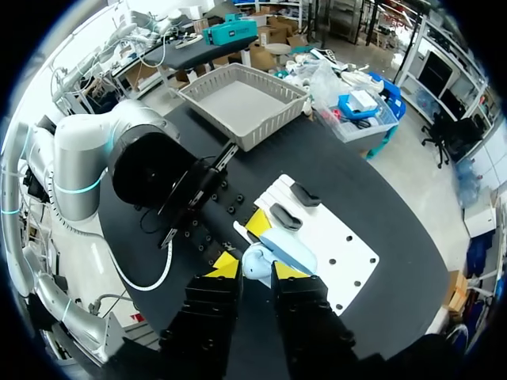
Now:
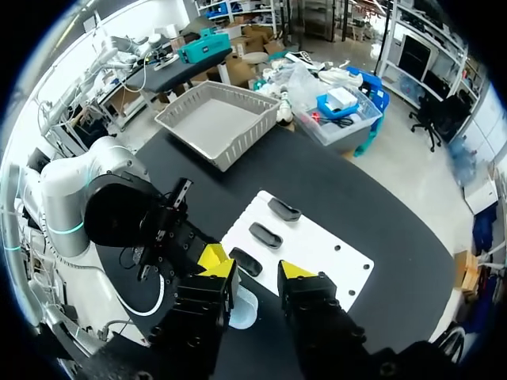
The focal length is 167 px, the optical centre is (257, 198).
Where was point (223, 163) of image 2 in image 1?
[247, 143]
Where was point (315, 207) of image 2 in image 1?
[333, 198]
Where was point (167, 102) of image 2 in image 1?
[185, 81]
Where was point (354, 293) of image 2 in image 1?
[359, 284]
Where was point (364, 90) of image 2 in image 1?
[383, 97]
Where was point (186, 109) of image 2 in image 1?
[211, 87]
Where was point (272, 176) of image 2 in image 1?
[294, 162]
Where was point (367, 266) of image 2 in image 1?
[374, 260]
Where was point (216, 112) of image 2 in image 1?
[242, 94]
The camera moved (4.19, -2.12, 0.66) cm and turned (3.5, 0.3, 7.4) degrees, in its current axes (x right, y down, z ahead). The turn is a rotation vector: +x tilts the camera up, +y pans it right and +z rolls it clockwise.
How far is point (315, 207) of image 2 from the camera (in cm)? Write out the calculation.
Match in image 1: (333, 198)
Lens distortion: too large to triangulate
Estimated depth ≈ 34.2 cm
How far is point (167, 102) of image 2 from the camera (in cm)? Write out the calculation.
Match in image 1: (185, 81)
Lens distortion: too large to triangulate
Estimated depth ≈ 153.5 cm
